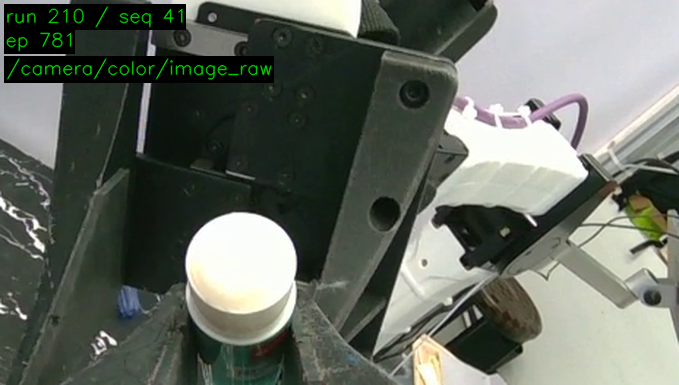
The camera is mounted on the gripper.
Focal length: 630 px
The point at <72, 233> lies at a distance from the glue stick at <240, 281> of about 8.0 cm.
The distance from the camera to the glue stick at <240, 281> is 9.8 cm.
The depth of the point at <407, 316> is 59.6 cm.
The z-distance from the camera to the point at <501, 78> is 82.4 cm.
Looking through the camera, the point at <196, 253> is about 9.9 cm away.
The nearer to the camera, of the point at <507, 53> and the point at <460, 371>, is the point at <507, 53>.
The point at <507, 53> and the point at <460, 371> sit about 57.8 cm from each other.
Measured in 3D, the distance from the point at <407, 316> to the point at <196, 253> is 51.5 cm.
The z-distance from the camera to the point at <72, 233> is 15.8 cm.
